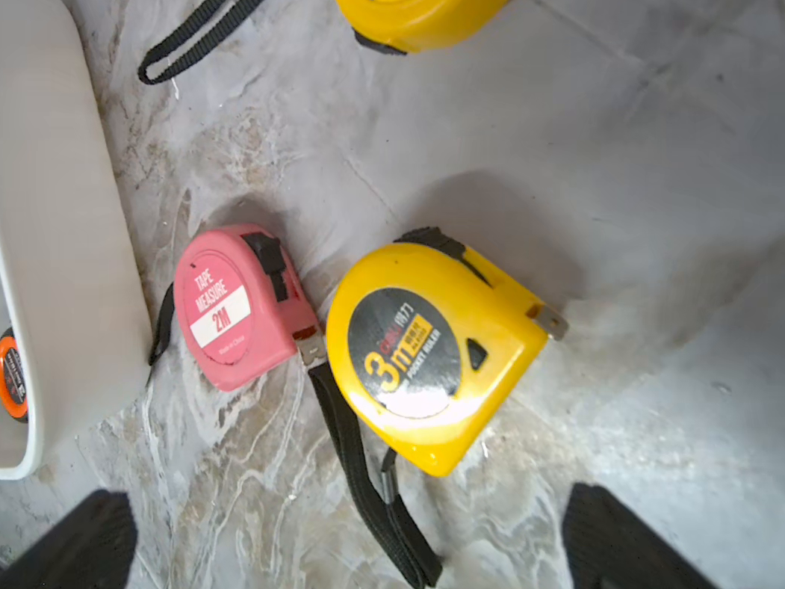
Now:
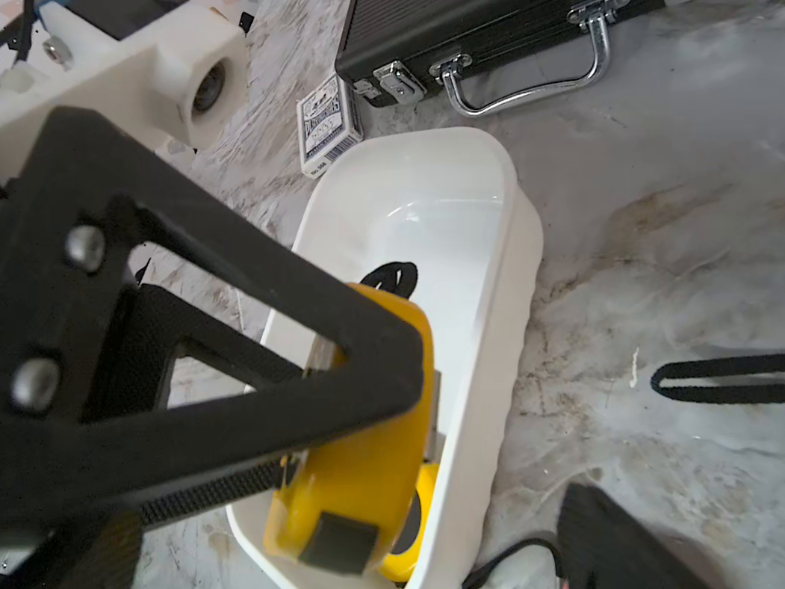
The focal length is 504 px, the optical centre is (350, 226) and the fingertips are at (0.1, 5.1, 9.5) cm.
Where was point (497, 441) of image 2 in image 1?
[117, 225]
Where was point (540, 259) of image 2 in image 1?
[79, 34]
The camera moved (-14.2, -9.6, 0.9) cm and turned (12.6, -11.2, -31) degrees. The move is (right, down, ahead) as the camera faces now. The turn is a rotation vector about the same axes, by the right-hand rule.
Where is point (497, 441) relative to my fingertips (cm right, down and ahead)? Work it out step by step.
In image 1: (117, 225)
Lens distortion: small
Without the rotation = (117, 225) rotated by (-12.6, 11.2, 31) degrees = (227, 241)
Shift in x = 227 - 497 = -270 px
Pixels from centre = 227 - 350 = -123 px
Depth = (focal length * move right - pixels from centre * move ahead) / shift = (504 * (-14.2) - (-123) * 0.9) / (-270) = (-7156.8 - (-110.7)) / (-270) = -7046.1 / (-270) = 26.1 cm
Right of the camera ~ 7.6 cm
Down from the camera ~ 10.4 cm
From the fingertips = (right, down, depth) - fingertips = (7.6, 10.4, 26.1) - (0.1, 5.1, 9.5) = (7.5, 5.3, 16.6) cm
Would closing now pinch that exact spot? no
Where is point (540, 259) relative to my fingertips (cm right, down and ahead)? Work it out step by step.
In image 1: (79, 34)
Lens distortion: small
Without the rotation = (79, 34) rotated by (-12.6, 11.2, 31) degrees = (295, 84)
Shift in x = 295 - 540 = -245 px
Pixels from centre = 295 - 350 = -55 px
Depth = (focal length * move right - pixels from centre * move ahead) / shift = (504 * (-14.2) - (-55) * 0.9) / (-245) = (-7156.8 - (-49.5)) / (-245) = -7107.3 / (-245) = 29.0 cm
Right of the camera = (x - centre x) * depth / focal length = (540 - 350) * 29.0 / 504 = 10.9 cm
Down from the camera = (y - centre y) * depth / focal length = (259 - 226) * 29.0 / 504 = 1.9 cm
From the fingertips = (right, down, depth) - fingertips = (10.9, 1.9, 29.0) - (0.1, 5.1, 9.5) = (10.8, -3.2, 19.5) cm
Would closing now pinch that exact spot? no
